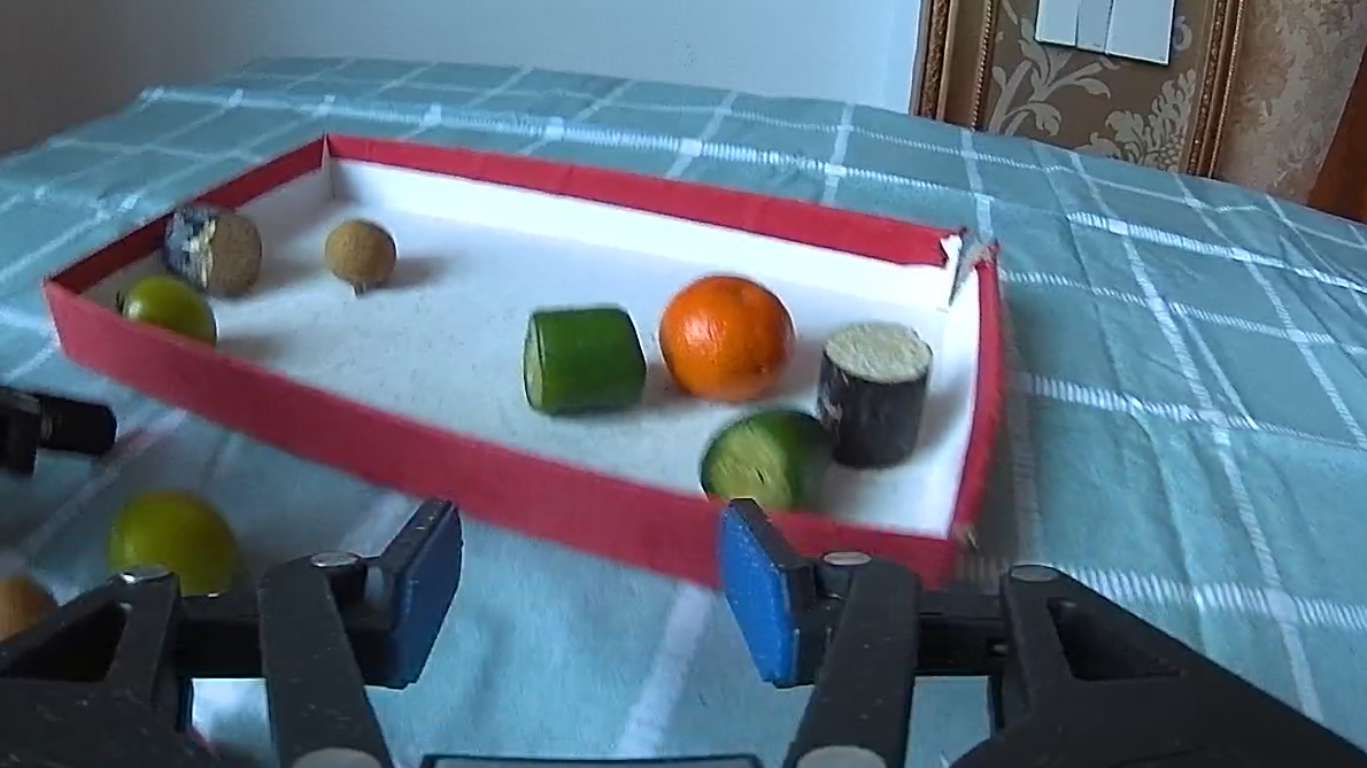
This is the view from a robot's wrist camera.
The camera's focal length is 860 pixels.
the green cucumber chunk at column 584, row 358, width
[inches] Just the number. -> 1.5
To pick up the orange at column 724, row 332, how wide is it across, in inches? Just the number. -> 1.7
